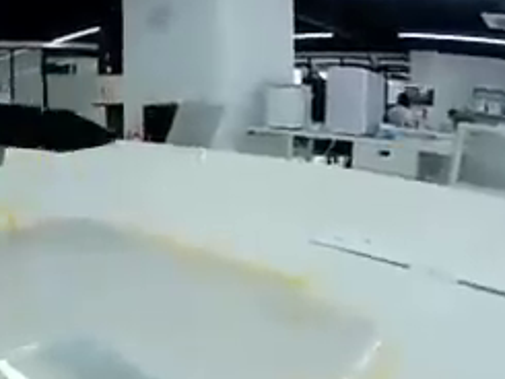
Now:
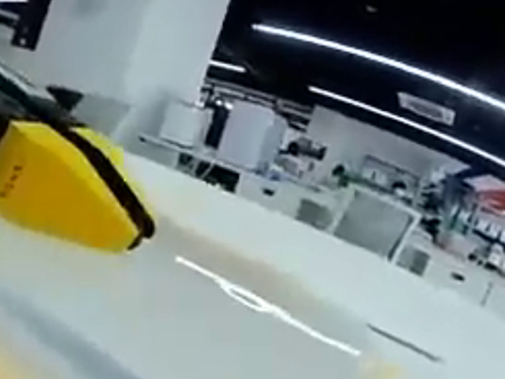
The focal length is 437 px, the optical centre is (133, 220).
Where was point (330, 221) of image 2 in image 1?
[451, 168]
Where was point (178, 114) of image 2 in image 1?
[278, 98]
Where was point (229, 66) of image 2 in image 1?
[317, 35]
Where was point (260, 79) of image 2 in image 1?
[350, 39]
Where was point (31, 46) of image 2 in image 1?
[118, 71]
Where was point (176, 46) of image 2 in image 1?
[253, 31]
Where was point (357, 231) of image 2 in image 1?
[479, 172]
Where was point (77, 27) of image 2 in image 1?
[157, 41]
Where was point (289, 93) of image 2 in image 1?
[383, 45]
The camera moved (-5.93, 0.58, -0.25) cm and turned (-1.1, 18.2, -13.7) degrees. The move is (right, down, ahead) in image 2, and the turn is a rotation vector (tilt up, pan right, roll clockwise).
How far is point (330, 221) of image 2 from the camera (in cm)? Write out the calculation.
Match in image 1: (451, 168)
Lens distortion: too large to triangulate
Depth: about 205.2 cm
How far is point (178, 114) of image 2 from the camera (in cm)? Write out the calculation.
Match in image 1: (278, 98)
Lens distortion: too large to triangulate
Depth: about 286.5 cm
